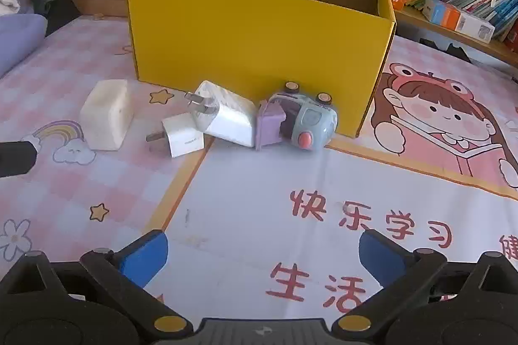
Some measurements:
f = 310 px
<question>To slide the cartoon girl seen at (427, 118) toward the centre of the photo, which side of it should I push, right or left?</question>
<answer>right</answer>
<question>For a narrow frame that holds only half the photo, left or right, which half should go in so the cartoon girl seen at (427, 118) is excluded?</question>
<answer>left</answer>
